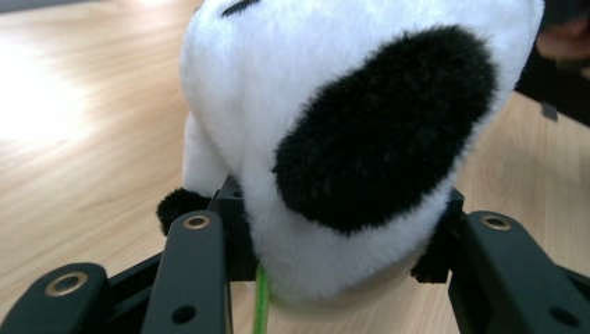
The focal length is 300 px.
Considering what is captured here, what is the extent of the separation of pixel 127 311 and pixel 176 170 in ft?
0.537

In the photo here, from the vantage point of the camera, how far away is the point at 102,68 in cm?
26.9

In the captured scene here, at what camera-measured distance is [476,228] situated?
0.068 meters

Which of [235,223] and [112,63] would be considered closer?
[235,223]

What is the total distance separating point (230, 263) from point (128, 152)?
173mm

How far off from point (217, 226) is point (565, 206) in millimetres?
362

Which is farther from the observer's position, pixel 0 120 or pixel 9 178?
pixel 0 120

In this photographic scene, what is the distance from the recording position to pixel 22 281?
0.486 ft

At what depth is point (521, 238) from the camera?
64 mm

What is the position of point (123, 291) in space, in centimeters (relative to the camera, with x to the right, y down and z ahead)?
(-3.7, 2.7, 6.5)

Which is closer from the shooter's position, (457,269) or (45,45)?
(457,269)

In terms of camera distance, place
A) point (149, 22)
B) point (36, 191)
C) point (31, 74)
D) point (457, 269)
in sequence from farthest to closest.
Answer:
point (149, 22), point (31, 74), point (36, 191), point (457, 269)

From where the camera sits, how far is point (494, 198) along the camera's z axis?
0.910 ft

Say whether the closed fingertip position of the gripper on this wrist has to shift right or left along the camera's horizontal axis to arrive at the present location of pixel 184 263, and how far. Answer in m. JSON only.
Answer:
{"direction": "left", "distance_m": 0.032}

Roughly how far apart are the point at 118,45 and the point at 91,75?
0.059m

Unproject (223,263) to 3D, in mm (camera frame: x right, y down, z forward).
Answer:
(-14, 19, 60)

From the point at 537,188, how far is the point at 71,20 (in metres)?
0.509

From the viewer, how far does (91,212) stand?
0.179 meters

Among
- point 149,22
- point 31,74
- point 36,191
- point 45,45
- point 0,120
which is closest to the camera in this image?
point 36,191

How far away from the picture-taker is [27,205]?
6.81 inches

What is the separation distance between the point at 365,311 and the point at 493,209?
0.167m

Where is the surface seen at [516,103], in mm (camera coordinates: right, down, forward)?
(321, -92, 434)

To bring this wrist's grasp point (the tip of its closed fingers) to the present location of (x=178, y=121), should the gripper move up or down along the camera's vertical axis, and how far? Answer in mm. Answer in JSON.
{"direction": "up", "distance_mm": 39}

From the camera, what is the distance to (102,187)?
0.192 meters

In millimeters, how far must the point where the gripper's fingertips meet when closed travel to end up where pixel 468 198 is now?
215

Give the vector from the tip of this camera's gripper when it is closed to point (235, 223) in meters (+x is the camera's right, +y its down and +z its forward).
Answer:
(-0.026, 0.013, -0.030)

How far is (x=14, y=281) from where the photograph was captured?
0.147 meters
